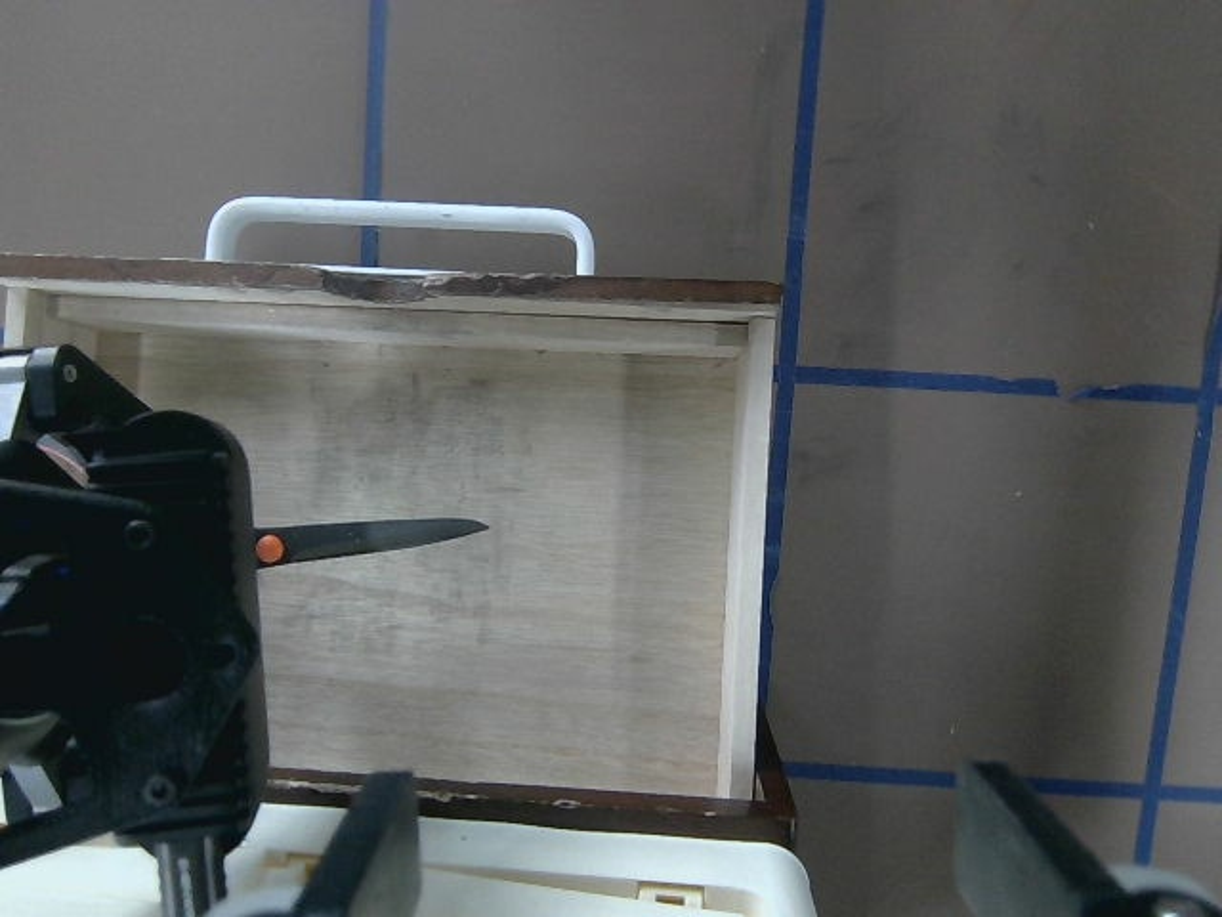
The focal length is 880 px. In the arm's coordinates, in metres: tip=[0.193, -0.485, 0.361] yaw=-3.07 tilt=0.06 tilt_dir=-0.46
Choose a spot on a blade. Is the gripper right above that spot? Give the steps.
Blade: pixel (333, 539)
Where the gripper would land: (670, 551)
Offset right in the image ≈ -0.123 m
Offset up in the image ≈ 0.021 m
Image right, in the arm's axes = (cos(yaw), sin(yaw)) = (cos(-3.07), sin(-3.07)) = (-0.997, -0.072)
Image up, in the arm's axes = (-sin(yaw), cos(yaw)) = (0.072, -0.997)
Move = offset right × image right + offset up × image up = -0.123 × (-0.997, -0.072) + 0.021 × (0.072, -0.997) = (0.124, -0.012) m
Goal = tip + move = (0.193, -0.485) + (0.124, -0.012) = (0.317, -0.497) m
Distance to move = √(0.124² + (-0.012)²) = 0.125 m
Lined up (within 0.02 m)? 0.125 ≥ 0.02, so no
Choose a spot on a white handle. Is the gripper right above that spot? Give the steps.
White handle: pixel (478, 218)
Where the gripper would land: (670, 551)
Offset right in the image ≈ -0.080 m
Offset up in the image ≈ 0.148 m
Image right, in the arm's axes = (cos(yaw), sin(yaw)) = (cos(-3.07), sin(-3.07)) = (-0.997, -0.072)
Image up, in the arm's axes = (-sin(yaw), cos(yaw)) = (0.072, -0.997)
Move = offset right × image right + offset up × image up = -0.080 × (-0.997, -0.072) + 0.148 × (0.072, -0.997) = (0.090, -0.142) m
Goal = tip + move = (0.193, -0.485) + (0.090, -0.142) = (0.283, -0.627) m
Distance to move = √(0.090² + (-0.142)²) = 0.168 m
Lined up (within 0.02 m)? 0.168 ≥ 0.02, so no
